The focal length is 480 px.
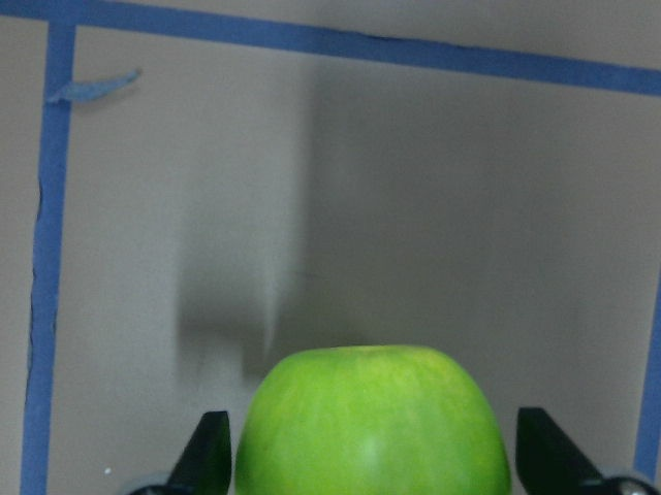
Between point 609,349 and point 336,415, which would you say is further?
point 609,349

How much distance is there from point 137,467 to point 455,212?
0.155 meters

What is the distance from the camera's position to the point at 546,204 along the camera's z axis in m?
0.184

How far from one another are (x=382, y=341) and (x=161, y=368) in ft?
0.275

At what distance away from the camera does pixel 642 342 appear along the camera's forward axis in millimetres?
190

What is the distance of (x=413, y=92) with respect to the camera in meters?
0.178

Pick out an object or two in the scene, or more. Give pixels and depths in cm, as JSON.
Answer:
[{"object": "green apple", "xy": [372, 423], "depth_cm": 13.3}]

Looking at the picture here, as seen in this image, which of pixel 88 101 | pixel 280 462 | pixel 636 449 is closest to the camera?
pixel 280 462

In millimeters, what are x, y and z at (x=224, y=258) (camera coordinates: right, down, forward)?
(-40, 3, 178)

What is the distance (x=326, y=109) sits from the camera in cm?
17.6

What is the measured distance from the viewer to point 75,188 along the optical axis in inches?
6.82

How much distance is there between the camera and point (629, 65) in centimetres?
18.1

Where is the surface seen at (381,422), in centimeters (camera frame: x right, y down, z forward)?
(1.3, 4.8, 13.3)

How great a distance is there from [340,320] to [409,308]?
0.027 metres

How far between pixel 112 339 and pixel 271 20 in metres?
0.131

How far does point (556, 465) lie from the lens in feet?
0.388

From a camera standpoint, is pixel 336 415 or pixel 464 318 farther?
pixel 464 318

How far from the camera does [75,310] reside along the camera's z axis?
0.579 feet
